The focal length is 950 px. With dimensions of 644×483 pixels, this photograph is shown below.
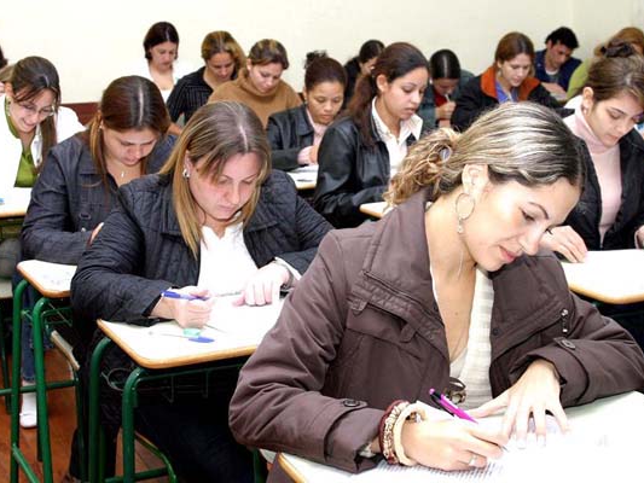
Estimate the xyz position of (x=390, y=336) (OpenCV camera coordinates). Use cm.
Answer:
(12, 16, 161)

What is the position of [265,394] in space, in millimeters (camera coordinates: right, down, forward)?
(-89, 240, 1494)

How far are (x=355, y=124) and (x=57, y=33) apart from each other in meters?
3.33

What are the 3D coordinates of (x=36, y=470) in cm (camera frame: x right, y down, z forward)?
(-93, 75, 311)

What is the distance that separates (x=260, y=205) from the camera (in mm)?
2572

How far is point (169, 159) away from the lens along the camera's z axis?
244 centimetres

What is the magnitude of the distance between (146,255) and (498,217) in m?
1.10

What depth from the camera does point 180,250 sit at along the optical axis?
7.89 feet

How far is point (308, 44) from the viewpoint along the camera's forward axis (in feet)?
24.2

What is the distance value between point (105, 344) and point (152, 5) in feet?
16.2

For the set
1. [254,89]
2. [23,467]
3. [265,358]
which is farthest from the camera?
[254,89]

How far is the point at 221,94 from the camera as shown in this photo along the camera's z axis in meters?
5.48

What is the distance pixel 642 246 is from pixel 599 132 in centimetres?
41

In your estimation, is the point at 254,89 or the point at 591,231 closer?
the point at 591,231

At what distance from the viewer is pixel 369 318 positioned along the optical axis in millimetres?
1594

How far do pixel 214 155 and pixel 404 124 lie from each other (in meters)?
1.79

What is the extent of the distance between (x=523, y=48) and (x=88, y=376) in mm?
4717

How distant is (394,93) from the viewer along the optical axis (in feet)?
12.8

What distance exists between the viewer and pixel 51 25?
6383 millimetres

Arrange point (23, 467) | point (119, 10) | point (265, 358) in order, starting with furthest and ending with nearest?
point (119, 10)
point (23, 467)
point (265, 358)

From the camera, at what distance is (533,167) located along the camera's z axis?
1.55m

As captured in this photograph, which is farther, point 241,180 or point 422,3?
point 422,3

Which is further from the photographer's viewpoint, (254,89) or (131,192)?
(254,89)
